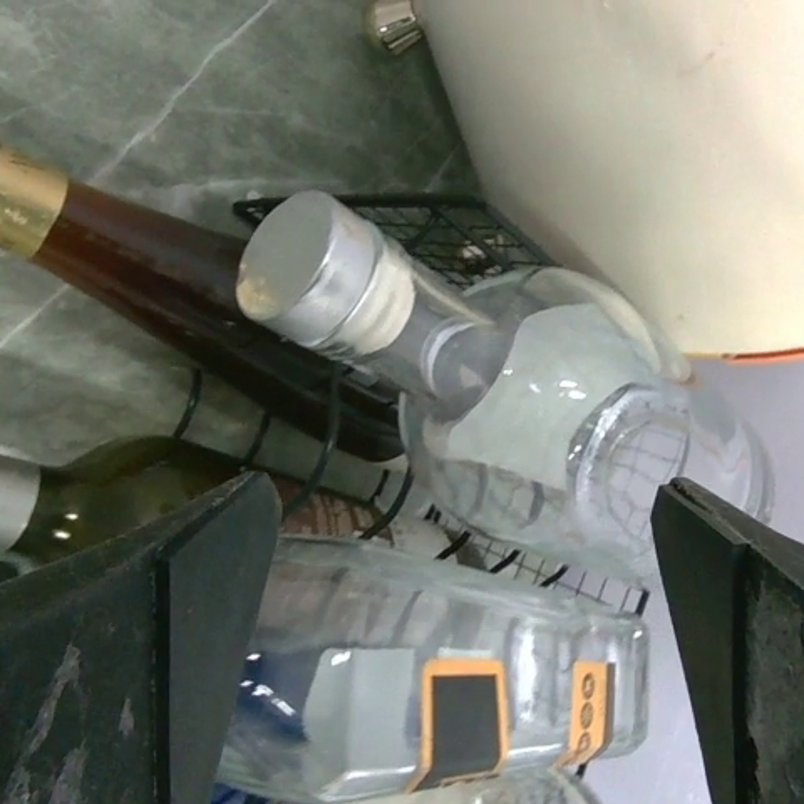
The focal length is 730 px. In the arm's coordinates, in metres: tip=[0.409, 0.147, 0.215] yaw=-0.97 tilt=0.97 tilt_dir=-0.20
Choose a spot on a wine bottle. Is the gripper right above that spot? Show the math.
Wine bottle: at (146, 260)
Where the gripper would land: (103, 353)
Gap right in the picture: about 0.000 m
Gap up in the picture: about 0.039 m
Picture right, in the arm's axes = (cos(yaw), sin(yaw)) = (cos(-0.97), sin(-0.97)) = (0.565, -0.825)
Picture up, in the arm's axes = (-sin(yaw), cos(yaw)) = (0.825, 0.565)
Move = gap right * picture right + gap up * picture up = 0.000 * (0.565, -0.825) + 0.039 * (0.825, 0.565) = (0.032, 0.022) m
Target = tip + move = (0.409, 0.147) + (0.032, 0.022) = (0.441, 0.169) m
Distance to move = sqrt(0.032^2 + 0.022^2) = 0.039 m
Lined up (within 0.02 m)? 0.039 >= 0.02, so no
